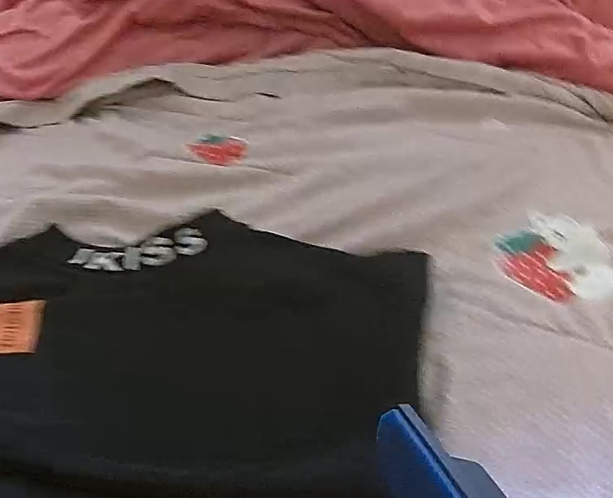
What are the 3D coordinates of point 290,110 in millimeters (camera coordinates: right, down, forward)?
(-13, -143, 504)

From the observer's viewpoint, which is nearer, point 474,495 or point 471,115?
point 474,495

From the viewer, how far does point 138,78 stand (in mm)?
526

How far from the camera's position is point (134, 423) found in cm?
22.6

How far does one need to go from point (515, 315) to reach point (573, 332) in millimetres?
41

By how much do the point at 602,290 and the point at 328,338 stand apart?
0.641 ft

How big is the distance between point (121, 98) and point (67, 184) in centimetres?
17.0

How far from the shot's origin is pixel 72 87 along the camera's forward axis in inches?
21.65

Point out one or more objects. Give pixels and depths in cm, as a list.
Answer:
- sweater (183,385): 24.7 cm

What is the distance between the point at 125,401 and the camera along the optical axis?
237mm

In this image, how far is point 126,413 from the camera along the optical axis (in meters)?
0.23

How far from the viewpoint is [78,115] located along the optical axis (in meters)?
0.54

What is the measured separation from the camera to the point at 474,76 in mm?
503

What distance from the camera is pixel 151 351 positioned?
265 mm

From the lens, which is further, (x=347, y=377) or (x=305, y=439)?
(x=347, y=377)

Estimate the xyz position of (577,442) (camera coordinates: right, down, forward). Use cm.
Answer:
(14.7, 9.3, 21.5)

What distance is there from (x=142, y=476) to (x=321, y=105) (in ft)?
1.33

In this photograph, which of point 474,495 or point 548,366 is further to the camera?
point 548,366
